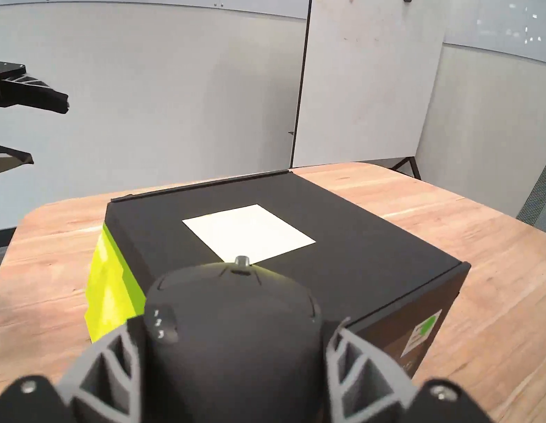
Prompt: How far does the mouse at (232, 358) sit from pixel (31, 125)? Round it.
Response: 1.9 metres

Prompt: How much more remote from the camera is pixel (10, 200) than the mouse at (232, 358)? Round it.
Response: 1.5 metres

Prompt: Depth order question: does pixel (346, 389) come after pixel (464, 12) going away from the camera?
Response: no

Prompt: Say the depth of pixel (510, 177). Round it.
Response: 2.3 metres

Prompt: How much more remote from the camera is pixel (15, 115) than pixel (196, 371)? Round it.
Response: 1.4 metres

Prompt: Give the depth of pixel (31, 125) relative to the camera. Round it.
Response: 1.5 metres

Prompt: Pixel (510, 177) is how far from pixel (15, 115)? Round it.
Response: 3.0 metres

